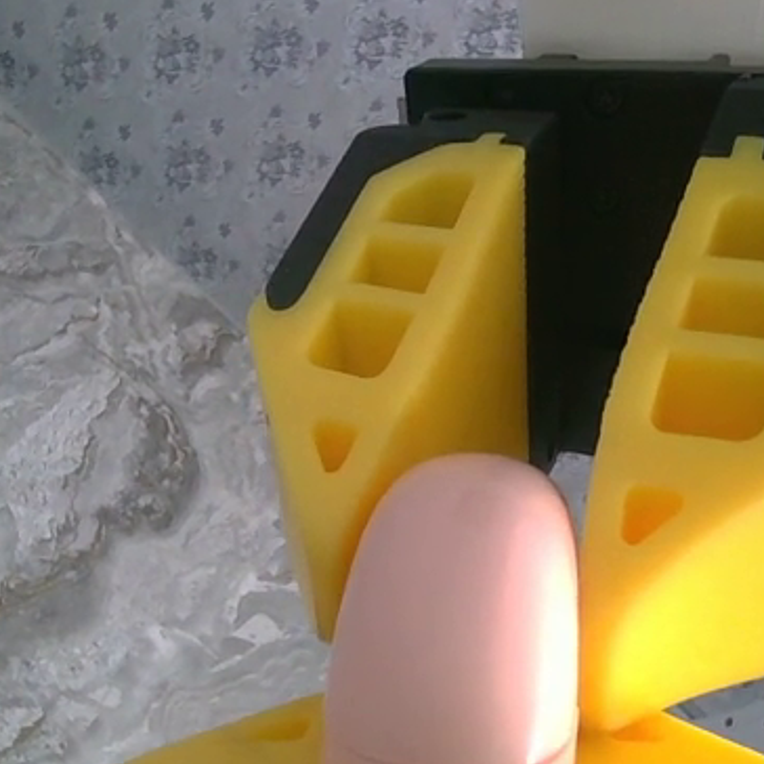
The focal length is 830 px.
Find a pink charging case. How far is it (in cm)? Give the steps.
Location: (452, 639)
Edges: (327, 688), (576, 699)
Apparent size = √((576 − 327)² + (699 − 688)²) = 249 px
Actual size ≈ 1.9 cm
Depth = focal length × actual size / apparent size = 830 × 1.9 / 249 = 6.3 cm
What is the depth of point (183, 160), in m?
0.699
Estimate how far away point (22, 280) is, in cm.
53.5
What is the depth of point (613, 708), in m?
0.073
